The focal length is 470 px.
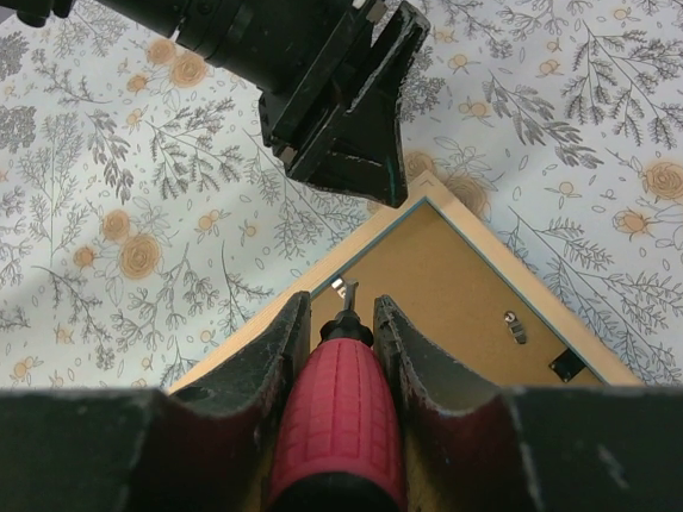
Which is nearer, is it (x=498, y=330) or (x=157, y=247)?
(x=498, y=330)

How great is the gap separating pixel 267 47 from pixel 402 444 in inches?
7.55

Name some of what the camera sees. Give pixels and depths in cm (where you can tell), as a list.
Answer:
- red-handled screwdriver (333,423): 8.6 cm
- metal clip (337,286)

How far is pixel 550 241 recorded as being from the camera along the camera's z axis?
0.321 metres

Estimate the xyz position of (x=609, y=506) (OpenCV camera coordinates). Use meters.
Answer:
(0.017, 0.016, 0.030)

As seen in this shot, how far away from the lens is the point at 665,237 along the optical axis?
30.4cm

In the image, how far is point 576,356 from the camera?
28.9cm

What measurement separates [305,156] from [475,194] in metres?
0.156

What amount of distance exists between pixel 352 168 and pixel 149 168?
236 millimetres

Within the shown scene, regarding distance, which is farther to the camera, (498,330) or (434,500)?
(498,330)

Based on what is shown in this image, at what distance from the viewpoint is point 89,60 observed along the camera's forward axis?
468 millimetres

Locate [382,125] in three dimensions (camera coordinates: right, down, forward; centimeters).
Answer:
(2.2, -7.0, 24.9)

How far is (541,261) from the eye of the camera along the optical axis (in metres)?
0.319

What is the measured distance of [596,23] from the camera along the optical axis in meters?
0.351

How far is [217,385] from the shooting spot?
0.264 feet

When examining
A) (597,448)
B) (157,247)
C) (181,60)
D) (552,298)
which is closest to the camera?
(597,448)

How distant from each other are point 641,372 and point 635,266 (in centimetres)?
6.8

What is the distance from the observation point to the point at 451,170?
13.78 inches
